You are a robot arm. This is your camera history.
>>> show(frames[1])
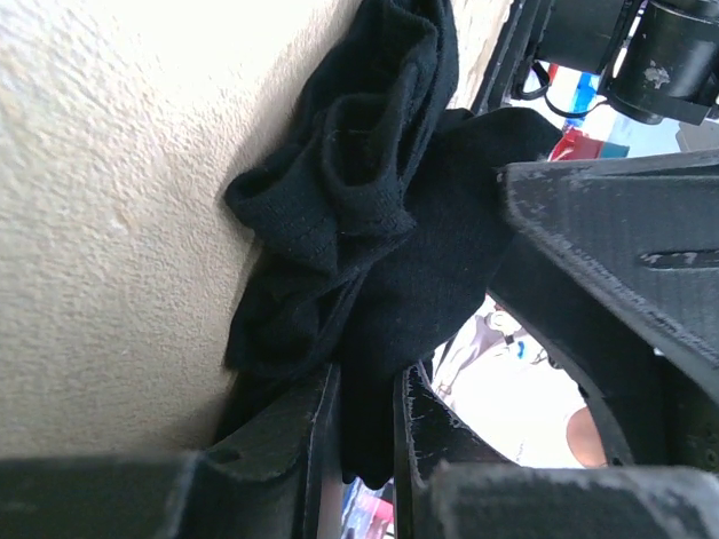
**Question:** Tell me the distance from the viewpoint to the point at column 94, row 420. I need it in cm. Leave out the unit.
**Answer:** 7.1

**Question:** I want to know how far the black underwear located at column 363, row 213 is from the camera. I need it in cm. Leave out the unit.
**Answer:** 9.5

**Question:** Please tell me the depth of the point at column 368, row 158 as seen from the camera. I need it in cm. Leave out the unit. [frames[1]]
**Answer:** 9.6

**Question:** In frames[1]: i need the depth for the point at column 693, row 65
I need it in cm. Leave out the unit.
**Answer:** 32.7

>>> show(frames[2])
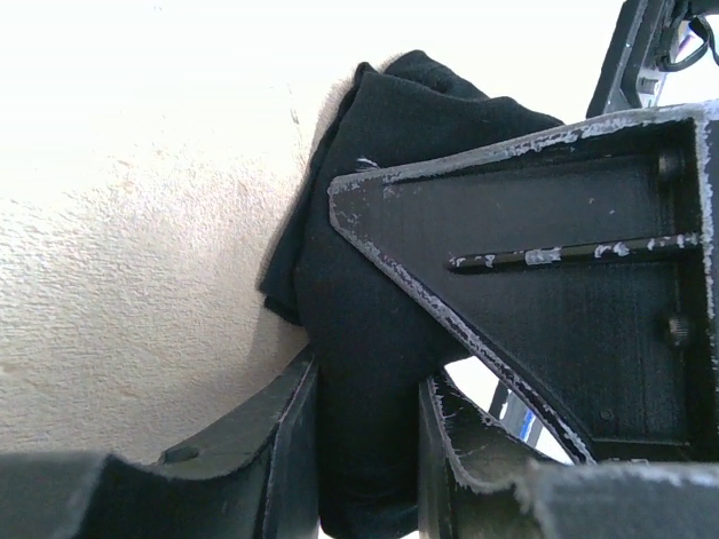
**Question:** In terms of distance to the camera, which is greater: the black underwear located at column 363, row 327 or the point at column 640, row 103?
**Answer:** point at column 640, row 103

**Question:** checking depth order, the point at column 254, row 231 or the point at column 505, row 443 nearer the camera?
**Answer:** point at column 505, row 443

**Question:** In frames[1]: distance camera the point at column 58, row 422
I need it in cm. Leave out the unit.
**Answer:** 6.5

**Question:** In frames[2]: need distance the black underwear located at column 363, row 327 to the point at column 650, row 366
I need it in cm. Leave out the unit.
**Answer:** 6.3

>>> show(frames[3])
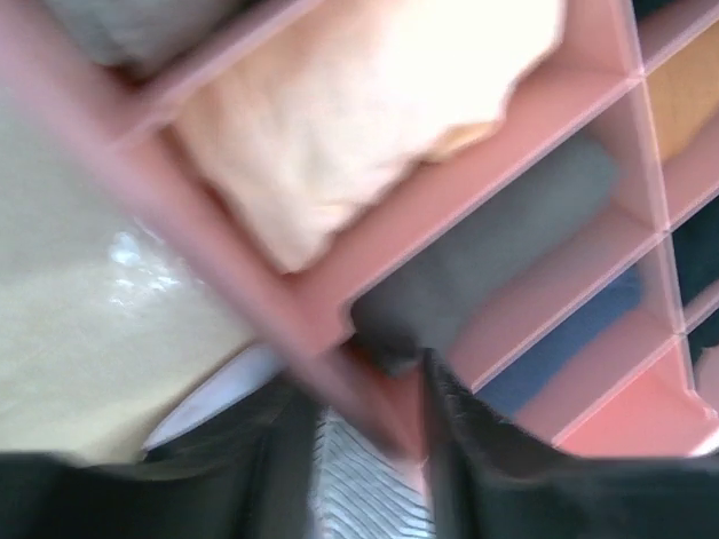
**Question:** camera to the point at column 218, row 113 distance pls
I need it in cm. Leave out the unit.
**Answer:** 11.6

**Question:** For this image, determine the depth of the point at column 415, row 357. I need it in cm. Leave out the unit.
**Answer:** 15.2

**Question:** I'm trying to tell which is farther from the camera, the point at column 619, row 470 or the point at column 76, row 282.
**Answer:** point at column 76, row 282

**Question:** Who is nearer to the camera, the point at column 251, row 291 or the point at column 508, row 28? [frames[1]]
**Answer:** point at column 251, row 291

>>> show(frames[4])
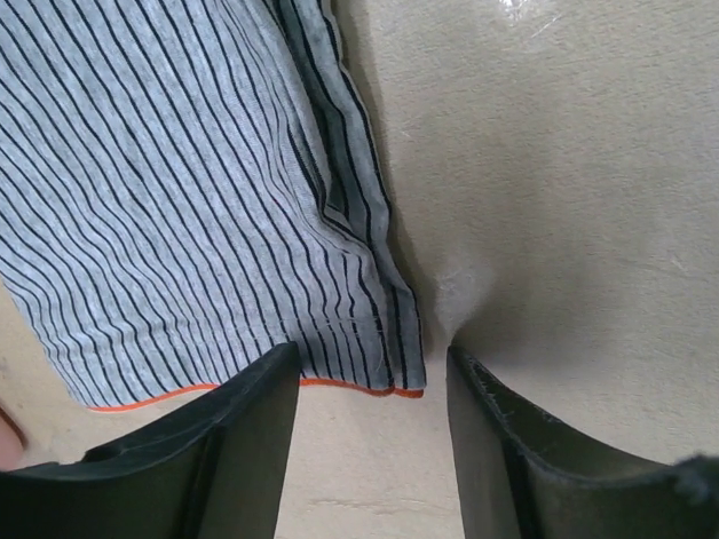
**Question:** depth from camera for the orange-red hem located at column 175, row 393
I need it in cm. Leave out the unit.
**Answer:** 19.0

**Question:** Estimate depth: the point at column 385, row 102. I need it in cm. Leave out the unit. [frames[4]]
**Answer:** 12.0

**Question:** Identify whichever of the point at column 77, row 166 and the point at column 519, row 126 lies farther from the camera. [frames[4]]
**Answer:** point at column 77, row 166

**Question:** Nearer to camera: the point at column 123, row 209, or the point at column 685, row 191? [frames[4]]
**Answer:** point at column 685, row 191

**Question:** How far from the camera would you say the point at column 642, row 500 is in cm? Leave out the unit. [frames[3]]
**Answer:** 3.0

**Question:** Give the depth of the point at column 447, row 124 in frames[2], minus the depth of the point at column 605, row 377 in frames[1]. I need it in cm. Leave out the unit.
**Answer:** -4.0

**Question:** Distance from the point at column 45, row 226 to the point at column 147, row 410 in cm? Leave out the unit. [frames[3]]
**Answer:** 8.5

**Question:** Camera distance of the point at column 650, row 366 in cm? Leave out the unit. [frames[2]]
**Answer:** 8.4

